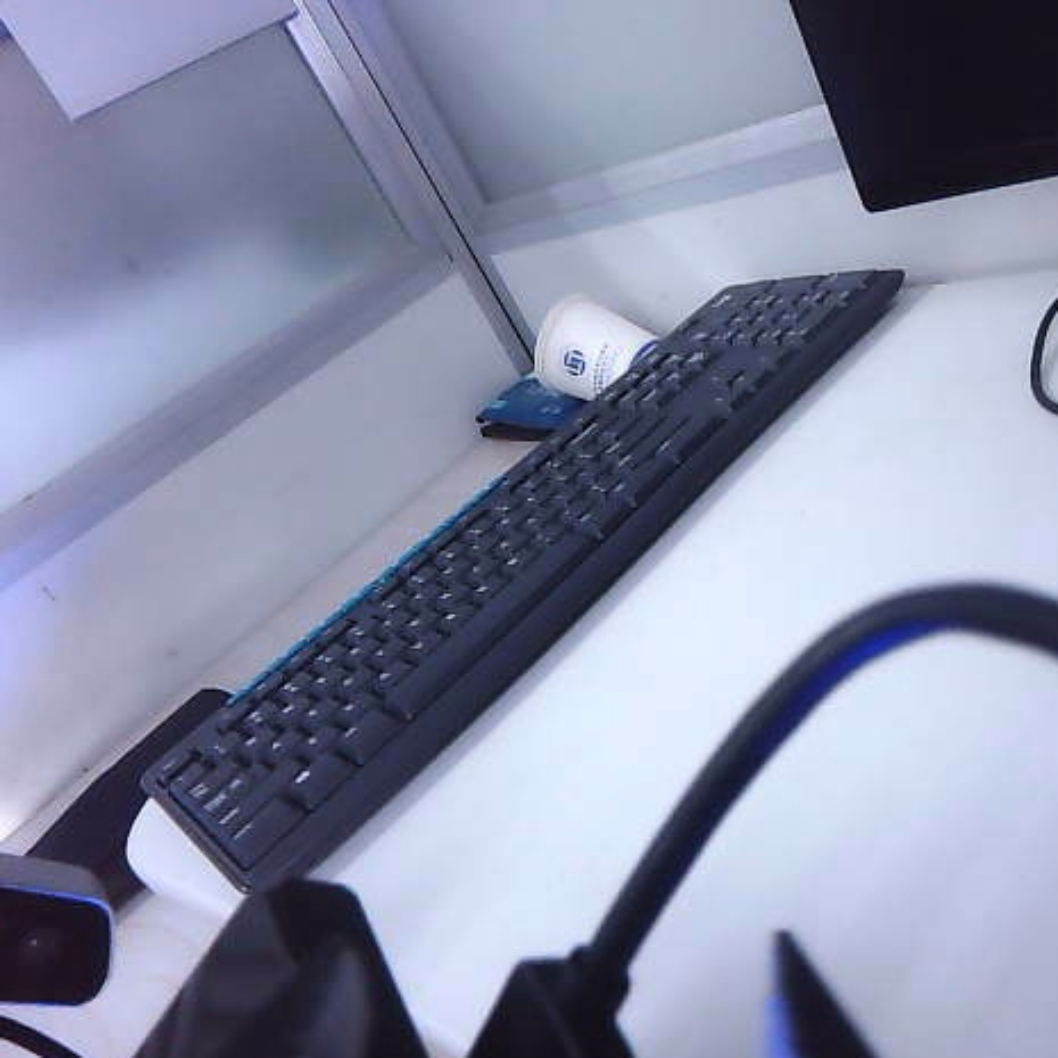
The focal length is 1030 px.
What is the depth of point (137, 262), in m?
0.713
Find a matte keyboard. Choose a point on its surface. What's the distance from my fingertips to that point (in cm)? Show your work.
Where the fingertips would meet: at (571, 945), depth ≈ 9.6 cm
Matte keyboard: at (544, 549), depth ≈ 47.5 cm
Forward = object depth − fingertip depth = 47.5 − 9.6 = 37.9 cm
Right of the fingertips ≈ -4.8 cm
Down from the fingertips ≈ -3.4 cm
Distance = √(forward² + right² + down²) = √(37.9² + (-4.8)² + (-3.4)²) = 38.4 cm
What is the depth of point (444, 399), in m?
0.852
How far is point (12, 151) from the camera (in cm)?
65.9
